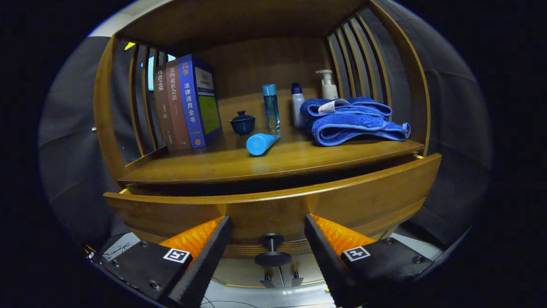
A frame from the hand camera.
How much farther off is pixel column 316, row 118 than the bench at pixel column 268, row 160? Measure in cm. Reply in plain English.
That's about 3.3 cm.
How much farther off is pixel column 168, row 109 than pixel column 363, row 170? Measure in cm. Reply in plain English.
That's about 13.6 cm.
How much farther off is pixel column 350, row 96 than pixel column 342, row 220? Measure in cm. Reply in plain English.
That's about 27.9 cm.
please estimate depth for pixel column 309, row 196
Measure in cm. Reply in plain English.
Roughly 12.3 cm from the viewpoint.
